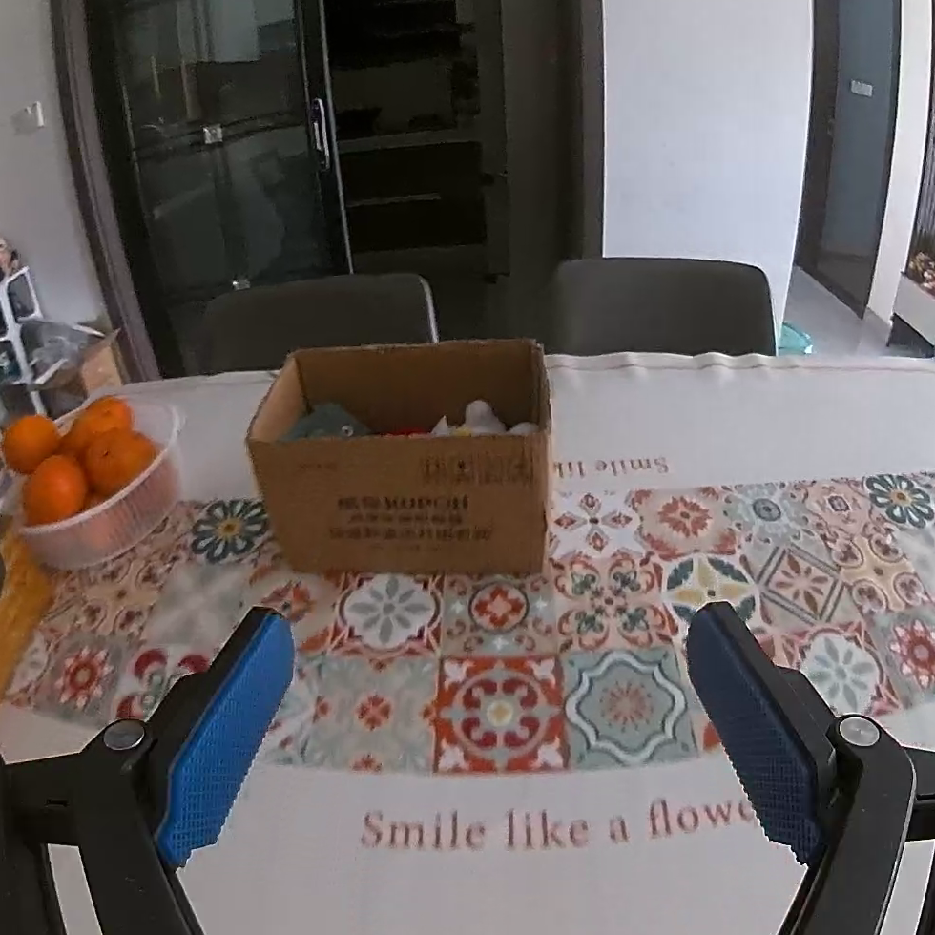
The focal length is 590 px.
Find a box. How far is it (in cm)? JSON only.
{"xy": [348, 504], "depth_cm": 45.3}
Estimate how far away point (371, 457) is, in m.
0.424
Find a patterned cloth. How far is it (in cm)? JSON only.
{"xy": [900, 590], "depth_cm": 44.3}
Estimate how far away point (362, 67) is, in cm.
291.2
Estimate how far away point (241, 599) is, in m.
0.487
